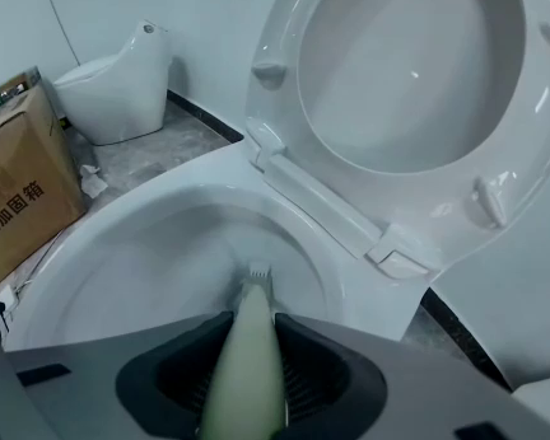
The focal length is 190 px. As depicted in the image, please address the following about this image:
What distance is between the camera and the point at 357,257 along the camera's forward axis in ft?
0.750

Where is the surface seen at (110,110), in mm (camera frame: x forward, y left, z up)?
(700, 830, 574)

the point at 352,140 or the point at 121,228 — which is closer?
the point at 121,228

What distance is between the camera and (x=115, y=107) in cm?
70.6

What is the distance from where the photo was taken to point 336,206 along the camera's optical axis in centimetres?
22.7

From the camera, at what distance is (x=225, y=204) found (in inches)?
11.19

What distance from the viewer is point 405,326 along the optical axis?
19.3 centimetres

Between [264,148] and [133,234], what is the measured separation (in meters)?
0.217

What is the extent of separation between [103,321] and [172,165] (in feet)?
2.657

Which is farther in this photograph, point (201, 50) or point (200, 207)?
point (201, 50)

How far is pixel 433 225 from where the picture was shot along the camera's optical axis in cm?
17.7

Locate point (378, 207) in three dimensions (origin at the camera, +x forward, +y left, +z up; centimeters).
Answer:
(21.1, -12.0, 1.4)

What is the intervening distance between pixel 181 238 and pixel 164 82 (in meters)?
1.038

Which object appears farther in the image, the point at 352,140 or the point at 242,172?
the point at 242,172

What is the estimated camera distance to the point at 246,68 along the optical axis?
687 millimetres

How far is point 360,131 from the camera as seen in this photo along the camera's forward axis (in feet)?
0.766

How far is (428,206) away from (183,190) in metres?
0.294
